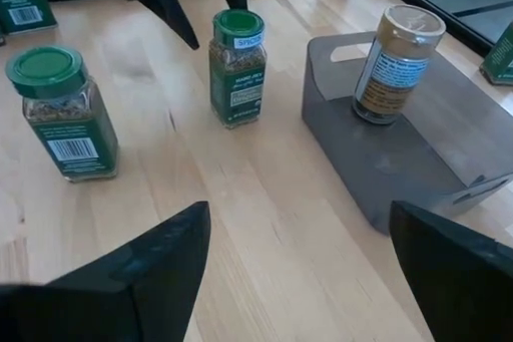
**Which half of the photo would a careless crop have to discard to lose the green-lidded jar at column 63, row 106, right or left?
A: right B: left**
B

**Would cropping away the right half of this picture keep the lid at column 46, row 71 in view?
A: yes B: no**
A

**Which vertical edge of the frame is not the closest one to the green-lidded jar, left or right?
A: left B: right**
B

